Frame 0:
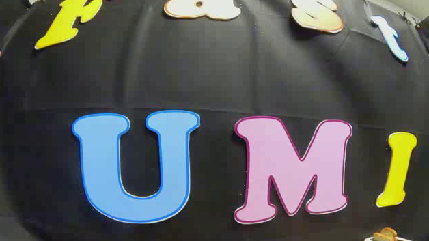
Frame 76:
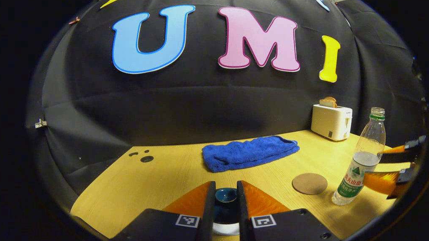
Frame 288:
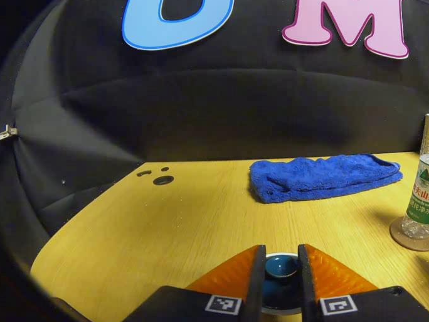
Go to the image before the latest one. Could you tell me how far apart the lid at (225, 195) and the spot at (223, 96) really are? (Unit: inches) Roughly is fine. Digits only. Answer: 15
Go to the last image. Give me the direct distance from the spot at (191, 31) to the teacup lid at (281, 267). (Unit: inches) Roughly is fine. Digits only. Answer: 19
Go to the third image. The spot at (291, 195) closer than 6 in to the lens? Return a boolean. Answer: false
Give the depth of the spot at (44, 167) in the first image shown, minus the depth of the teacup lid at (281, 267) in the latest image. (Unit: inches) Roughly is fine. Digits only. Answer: 13
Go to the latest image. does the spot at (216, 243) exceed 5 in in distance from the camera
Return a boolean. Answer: true
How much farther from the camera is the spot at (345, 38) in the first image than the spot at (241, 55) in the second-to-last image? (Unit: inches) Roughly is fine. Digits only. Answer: 8
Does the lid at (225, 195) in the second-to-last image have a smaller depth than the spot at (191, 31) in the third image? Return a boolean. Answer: true
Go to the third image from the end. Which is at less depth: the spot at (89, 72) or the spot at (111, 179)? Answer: spot at (111, 179)
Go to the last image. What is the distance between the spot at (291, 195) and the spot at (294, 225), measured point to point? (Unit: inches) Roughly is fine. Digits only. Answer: 3
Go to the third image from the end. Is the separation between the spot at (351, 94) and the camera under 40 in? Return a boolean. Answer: true
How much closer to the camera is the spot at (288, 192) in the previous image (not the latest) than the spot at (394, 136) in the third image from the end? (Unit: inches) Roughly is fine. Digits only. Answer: 12
